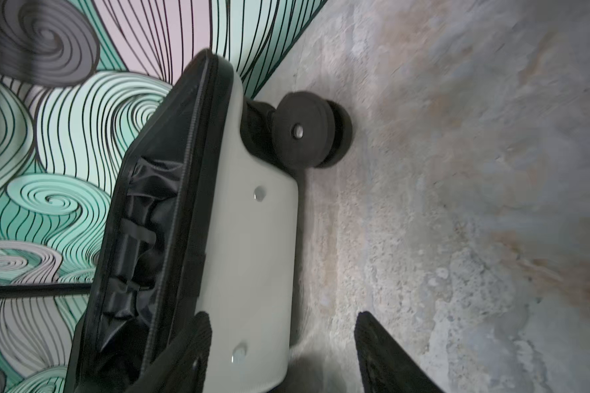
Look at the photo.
(1) Identify whether the black wheel at (303, 131) is left or right of the gripper in the image.
Solution: right
(2) Tell me how much farther the gripper must advance to line up with the black wheel at (303, 131). Measure in inches. Just the number.
Solution: 5
(3) Given the wrist camera frame, should the end effector be moved up or down to point directly at the black wheel at (303, 131)?
Solution: up
